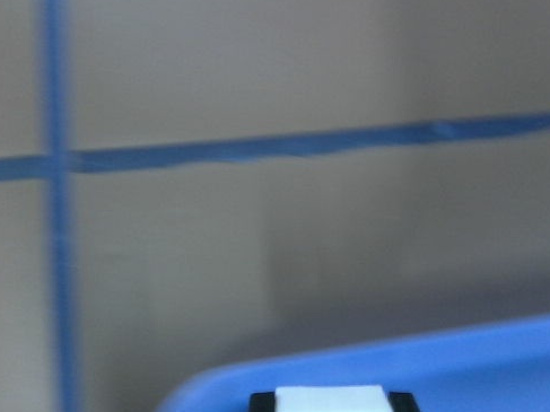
(1) How far is the spot at pixel [312, 154] from where the picture was taken?
Options: 471 mm | 232 mm
Solution: 232 mm
(2) Estimate how far from the lens the spot at pixel [189, 131] is.
Options: 165 mm | 232 mm | 325 mm
Solution: 232 mm
(3) Estimate how far from the lens the spot at pixel [454, 279] is.
Options: 877 mm | 232 mm | 451 mm
Solution: 232 mm
(4) Estimate the distance from the camera to the spot at pixel [326, 140].
Options: 110 mm | 232 mm
Solution: 232 mm
(5) For this image, determine the depth of the spot at pixel [268, 382].
Options: 462 mm | 218 mm | 673 mm | 318 mm
Solution: 218 mm
(6) Estimate the camera's range to the spot at pixel [243, 140].
Options: 232 mm | 66 mm | 35 mm | 124 mm
Solution: 232 mm
(7) Checking: how far is the spot at pixel [312, 154] from the spot at pixel [268, 382]?
Options: 100 mm | 144 mm
Solution: 100 mm
(8) Distance of the spot at pixel [454, 279] relative to the spot at pixel [326, 140]?
Options: 159 mm | 85 mm
Solution: 85 mm
